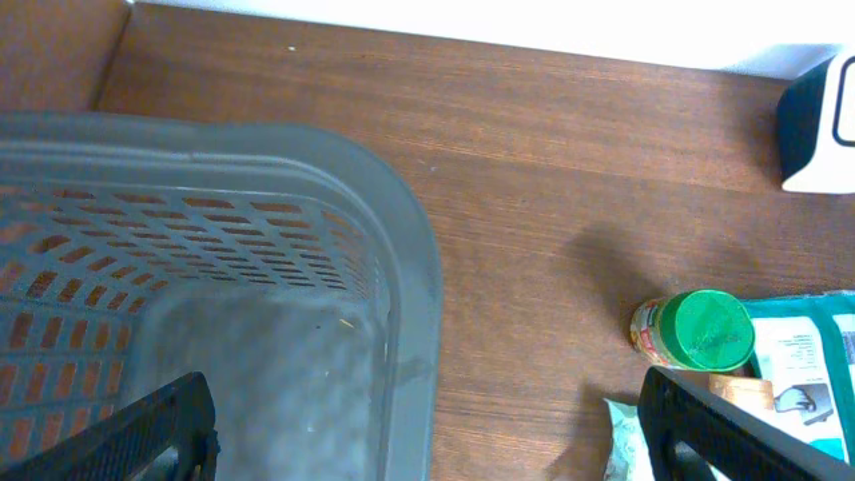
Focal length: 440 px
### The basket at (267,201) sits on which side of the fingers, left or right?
Left, judging by the image.

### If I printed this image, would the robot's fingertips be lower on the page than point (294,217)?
Yes.

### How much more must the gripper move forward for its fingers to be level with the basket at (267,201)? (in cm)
Roughly 11.8 centimeters ahead of the tips.

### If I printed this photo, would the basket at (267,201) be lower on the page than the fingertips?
No.

